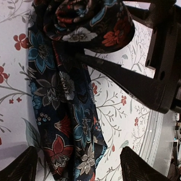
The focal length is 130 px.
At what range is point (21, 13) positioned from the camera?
96mm

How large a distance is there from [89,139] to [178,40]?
0.360 ft

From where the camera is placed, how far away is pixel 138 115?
24.5 centimetres

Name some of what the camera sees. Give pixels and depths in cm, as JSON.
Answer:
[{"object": "roll", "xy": [87, 19], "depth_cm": 8.1}]

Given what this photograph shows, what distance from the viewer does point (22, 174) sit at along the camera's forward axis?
0.202 feet

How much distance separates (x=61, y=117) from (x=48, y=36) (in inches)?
2.74

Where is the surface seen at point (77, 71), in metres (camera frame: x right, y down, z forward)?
(-0.012, -0.018, 0.120)

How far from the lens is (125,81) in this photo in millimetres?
91

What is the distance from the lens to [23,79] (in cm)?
9.5

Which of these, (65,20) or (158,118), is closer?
(65,20)

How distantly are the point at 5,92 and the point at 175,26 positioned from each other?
142mm

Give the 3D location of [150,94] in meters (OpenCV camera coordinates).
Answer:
(0.042, 0.003, 0.084)

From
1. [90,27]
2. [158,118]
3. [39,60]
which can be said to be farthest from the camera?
[158,118]

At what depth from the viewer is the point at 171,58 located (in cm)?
8.0

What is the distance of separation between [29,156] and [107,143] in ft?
0.367

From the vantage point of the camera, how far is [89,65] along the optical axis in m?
0.107

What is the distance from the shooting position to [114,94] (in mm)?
187
